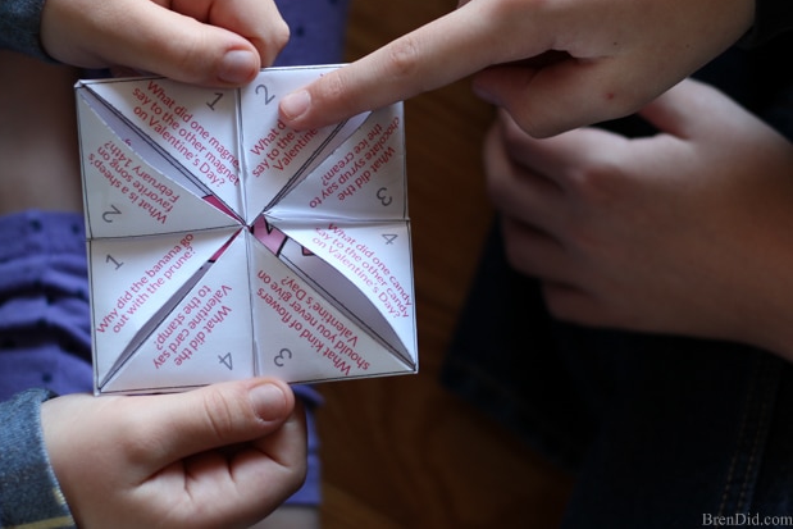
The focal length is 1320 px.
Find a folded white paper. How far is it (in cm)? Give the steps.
Location: (241, 236)
Endpoints: (82, 172), (413, 308)
Apparent size = sqrt((413 - 82)**2 + (308 - 172)**2) = 358 px
Actual size ~ 11.2 cm
Distance = focal length * actual size / apparent size = 1320 * 11.2 / 358 = 41.3 cm
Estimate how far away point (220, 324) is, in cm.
41.5
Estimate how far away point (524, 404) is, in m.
0.602
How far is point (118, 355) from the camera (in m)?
0.413
